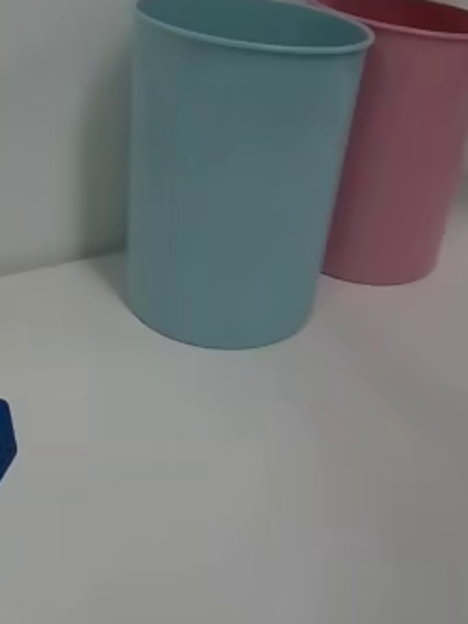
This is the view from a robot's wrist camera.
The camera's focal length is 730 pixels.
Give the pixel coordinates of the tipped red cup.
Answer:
I'd need a view that shows the tipped red cup, and this one doesn't.
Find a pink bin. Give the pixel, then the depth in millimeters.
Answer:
(409,131), 521 mm
